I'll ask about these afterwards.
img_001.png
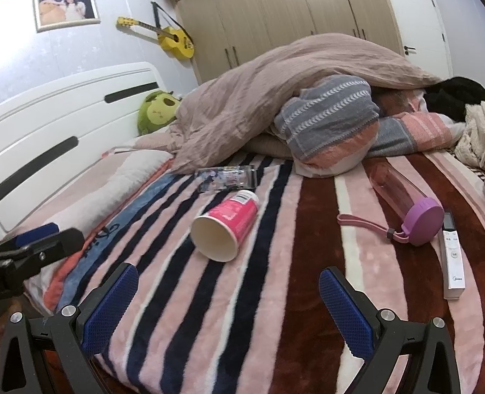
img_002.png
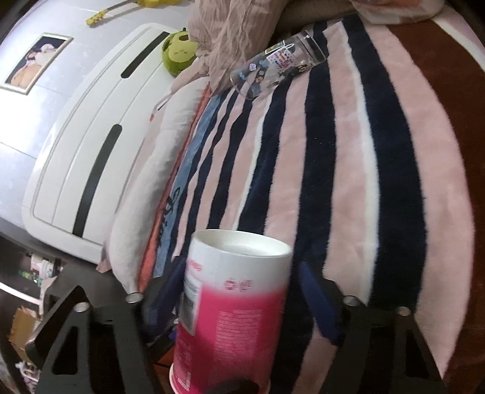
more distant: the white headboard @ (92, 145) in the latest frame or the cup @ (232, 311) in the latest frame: The white headboard.
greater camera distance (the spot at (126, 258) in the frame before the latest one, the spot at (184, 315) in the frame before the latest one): The spot at (126, 258) in the frame before the latest one.
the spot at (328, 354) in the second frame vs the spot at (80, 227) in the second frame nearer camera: The spot at (328, 354) in the second frame.
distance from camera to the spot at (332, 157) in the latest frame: 152 mm.
